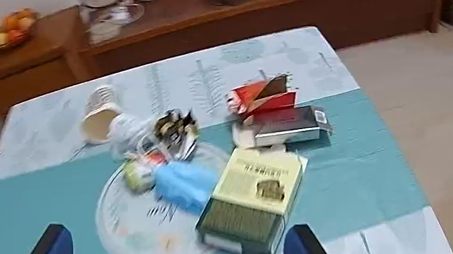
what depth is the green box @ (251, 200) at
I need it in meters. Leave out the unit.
0.408
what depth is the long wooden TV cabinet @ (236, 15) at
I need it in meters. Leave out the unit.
1.432
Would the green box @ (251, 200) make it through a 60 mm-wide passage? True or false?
false
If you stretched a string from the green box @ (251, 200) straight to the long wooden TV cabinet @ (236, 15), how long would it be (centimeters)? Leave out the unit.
117.7
